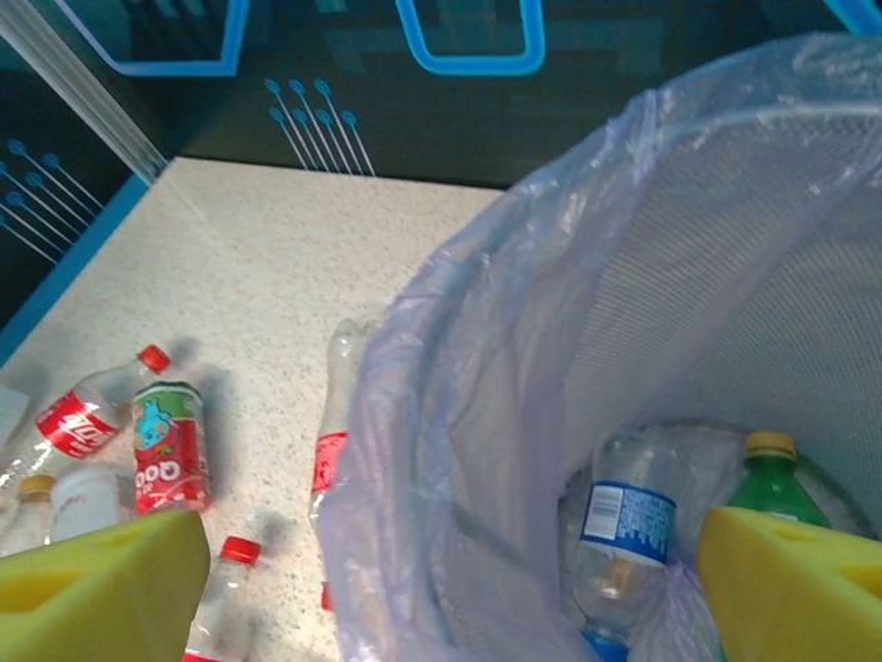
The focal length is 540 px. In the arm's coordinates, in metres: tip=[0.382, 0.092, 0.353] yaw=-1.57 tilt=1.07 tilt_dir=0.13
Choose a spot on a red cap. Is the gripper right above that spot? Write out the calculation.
Red cap: at (240, 550)
Going straight down, the gripper lands at: (568, 655)
Gap right in the image ≈ -0.245 m
Gap up in the image ≈ 0.075 m
Image right, in the arm's axes = (cos(yaw), sin(yaw)) = (cos(-1.57), sin(-1.57)) = (0.001, -1.000)
Image up, in the arm's axes = (-sin(yaw), cos(yaw)) = (1.000, 0.001)
Move = gap right * image right + gap up * image up = -0.245 * (0.001, -1.000) + 0.075 * (1.000, 0.001) = (0.075, 0.245) m
New position = tip + move = (0.382, 0.092) + (0.075, 0.245) = (0.457, 0.337) m
Length of the move = sqrt(0.075^2 + 0.245^2) = 0.256 m
Lined up (within 0.02 m)? 0.256 >= 0.02, so no
